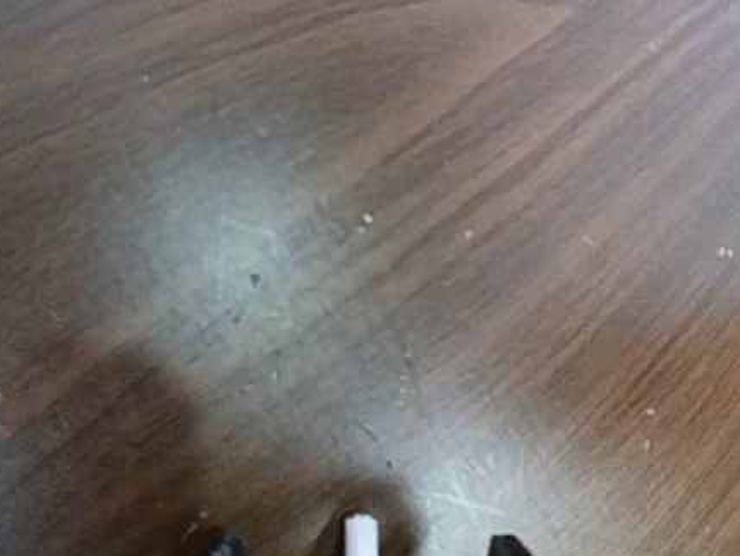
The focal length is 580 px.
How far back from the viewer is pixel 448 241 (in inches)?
4.74

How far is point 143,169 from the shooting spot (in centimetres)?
10.1

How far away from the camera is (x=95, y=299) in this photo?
95 mm

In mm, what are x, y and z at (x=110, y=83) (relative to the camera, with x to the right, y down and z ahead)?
(-51, -38, 101)

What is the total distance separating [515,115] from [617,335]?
0.059 meters

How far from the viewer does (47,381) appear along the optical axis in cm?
9.0

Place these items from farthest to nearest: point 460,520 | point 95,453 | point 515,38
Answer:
1. point 515,38
2. point 460,520
3. point 95,453

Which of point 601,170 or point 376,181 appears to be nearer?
point 376,181

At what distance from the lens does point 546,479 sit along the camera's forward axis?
4.74 inches

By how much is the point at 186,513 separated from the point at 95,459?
1.9 centimetres

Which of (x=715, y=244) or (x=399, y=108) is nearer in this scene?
(x=399, y=108)

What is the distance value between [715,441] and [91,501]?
15.7 centimetres

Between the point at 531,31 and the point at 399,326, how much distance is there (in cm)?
8.6

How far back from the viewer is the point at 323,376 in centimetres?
10.7

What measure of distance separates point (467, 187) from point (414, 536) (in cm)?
7.4

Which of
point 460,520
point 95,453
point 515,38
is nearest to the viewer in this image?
point 95,453

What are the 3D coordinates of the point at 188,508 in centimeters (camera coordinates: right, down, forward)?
(-3.3, 4.2, 9.5)

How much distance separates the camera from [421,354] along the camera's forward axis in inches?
4.52

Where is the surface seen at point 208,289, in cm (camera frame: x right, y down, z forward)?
(-2.9, 0.2, 10.3)

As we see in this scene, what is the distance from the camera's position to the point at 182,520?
95 millimetres

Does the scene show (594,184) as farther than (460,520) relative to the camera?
Yes

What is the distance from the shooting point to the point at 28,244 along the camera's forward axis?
9.2cm

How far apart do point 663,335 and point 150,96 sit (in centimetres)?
13.5
